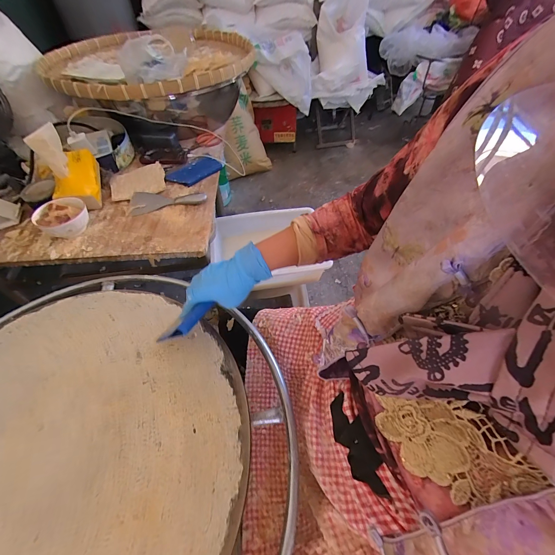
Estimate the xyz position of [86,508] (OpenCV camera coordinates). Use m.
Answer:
(-0.250, 0.302, 0.362)

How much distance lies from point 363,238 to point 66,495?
1.785ft

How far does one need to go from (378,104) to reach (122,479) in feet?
8.815

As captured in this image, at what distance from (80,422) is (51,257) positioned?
0.448 meters

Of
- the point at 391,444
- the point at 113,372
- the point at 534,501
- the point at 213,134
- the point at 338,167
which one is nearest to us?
the point at 534,501

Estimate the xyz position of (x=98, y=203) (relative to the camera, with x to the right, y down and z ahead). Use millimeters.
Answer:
(-504, -210, 781)

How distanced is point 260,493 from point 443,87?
1944 millimetres

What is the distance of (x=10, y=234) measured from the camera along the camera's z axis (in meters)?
0.741

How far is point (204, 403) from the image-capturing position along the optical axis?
43.9 centimetres

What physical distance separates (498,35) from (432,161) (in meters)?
1.539

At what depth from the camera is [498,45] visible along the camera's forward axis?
1168 millimetres

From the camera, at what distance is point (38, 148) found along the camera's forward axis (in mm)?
672

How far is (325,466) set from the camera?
0.413 m

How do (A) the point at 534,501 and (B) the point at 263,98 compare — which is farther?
(B) the point at 263,98

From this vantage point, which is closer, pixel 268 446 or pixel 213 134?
pixel 268 446

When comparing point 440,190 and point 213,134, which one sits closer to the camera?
point 440,190

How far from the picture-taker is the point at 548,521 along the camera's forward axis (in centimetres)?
14.2

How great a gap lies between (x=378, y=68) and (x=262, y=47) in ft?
2.985

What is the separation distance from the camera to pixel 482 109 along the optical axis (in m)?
0.176

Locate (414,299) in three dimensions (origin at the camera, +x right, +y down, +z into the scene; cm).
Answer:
(9.6, 1.5, 19.3)

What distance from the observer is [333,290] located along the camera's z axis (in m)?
1.266

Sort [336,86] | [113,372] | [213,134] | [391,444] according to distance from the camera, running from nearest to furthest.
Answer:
1. [391,444]
2. [113,372]
3. [213,134]
4. [336,86]

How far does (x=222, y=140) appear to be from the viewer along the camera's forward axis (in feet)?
3.399
